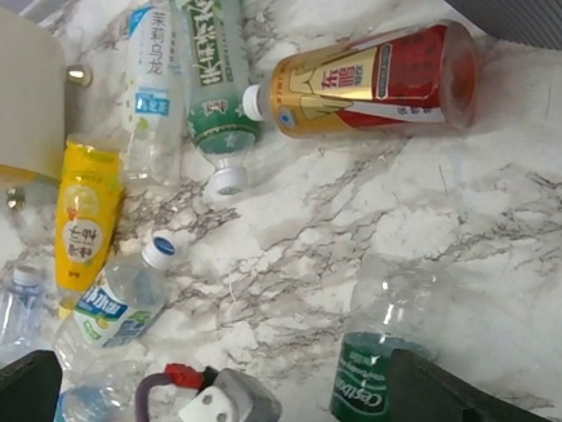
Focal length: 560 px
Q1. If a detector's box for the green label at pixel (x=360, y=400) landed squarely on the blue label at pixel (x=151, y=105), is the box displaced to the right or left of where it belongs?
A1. Left.

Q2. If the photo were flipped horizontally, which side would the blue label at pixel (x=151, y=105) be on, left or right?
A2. Right.

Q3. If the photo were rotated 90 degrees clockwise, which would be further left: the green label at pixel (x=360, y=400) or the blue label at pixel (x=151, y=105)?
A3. The green label.

